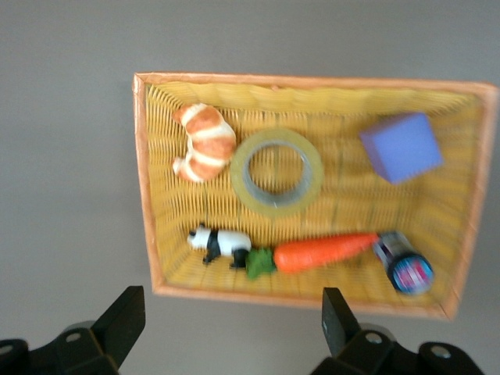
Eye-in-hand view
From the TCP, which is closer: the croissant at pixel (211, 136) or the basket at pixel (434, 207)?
The croissant
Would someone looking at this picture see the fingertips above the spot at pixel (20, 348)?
Yes
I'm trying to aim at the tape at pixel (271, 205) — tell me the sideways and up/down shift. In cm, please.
3.4 cm right; 2.5 cm up
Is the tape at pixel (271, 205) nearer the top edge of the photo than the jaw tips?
Yes
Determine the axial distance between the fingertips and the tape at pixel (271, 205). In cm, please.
Approx. 22.2 cm
